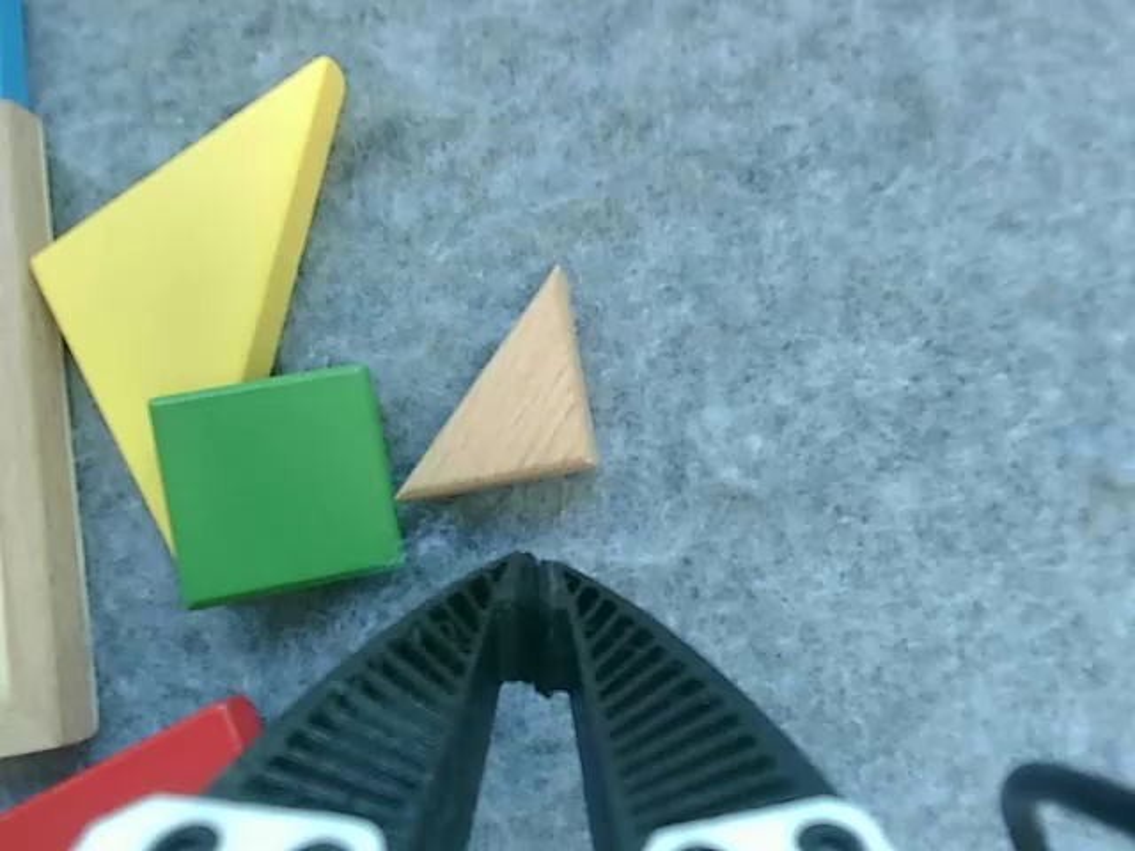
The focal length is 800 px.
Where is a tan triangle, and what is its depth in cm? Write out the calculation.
Pixel: (518, 426)
Endpoints: (475, 380), (594, 463)
Size in the image = sqrt((594 - 475)^2 + (463 - 380)^2) = 145 px
Real size: about 2.5 cm
Depth = focal length * real size / size in the image = 800 * 2.5 / 145 = 13.8 cm
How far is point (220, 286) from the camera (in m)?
0.143
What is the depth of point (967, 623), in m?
0.129
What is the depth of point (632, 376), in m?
0.140
